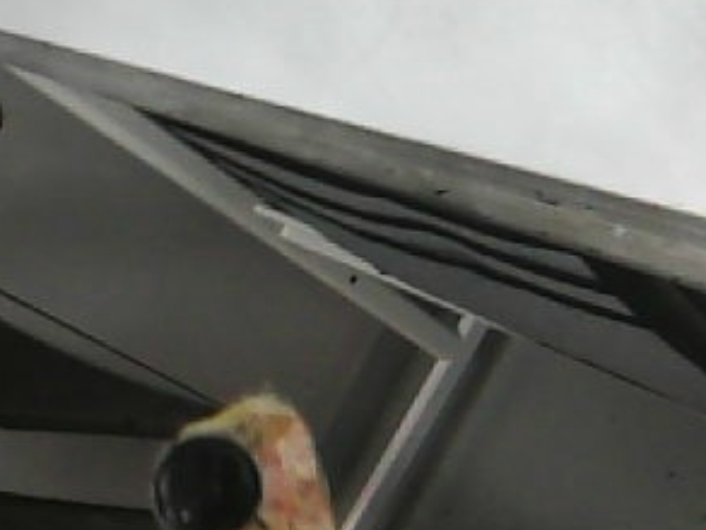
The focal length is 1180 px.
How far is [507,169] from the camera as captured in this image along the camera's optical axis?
35.9cm

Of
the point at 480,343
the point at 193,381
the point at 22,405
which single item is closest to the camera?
the point at 22,405

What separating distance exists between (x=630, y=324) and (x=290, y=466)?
0.438 meters

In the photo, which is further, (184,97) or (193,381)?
(193,381)

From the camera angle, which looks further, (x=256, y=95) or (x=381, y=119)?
(x=256, y=95)

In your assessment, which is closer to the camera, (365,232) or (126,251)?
(365,232)

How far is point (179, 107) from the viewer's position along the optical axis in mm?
514

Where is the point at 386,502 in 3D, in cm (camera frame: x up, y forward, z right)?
(-28.8, 141.9, 4.1)

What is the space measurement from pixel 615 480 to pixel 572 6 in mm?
1039

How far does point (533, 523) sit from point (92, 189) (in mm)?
610

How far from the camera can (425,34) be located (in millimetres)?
362

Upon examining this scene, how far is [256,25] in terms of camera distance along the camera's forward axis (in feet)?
1.427

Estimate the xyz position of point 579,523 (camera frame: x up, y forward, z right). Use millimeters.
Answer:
(-283, 1281, 247)

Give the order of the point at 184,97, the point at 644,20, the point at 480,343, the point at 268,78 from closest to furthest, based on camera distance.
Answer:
1. the point at 644,20
2. the point at 268,78
3. the point at 184,97
4. the point at 480,343

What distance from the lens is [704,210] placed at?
30.3cm

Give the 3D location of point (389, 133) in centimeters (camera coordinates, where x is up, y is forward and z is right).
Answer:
(4.4, 40.0, 1.2)

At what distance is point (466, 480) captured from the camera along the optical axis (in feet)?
4.592

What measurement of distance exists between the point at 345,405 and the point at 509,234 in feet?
3.397

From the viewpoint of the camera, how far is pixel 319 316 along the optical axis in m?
1.323

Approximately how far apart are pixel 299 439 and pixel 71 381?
6.8 cm

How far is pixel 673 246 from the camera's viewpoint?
313 millimetres

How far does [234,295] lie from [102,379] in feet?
3.347

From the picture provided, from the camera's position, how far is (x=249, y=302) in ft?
4.160
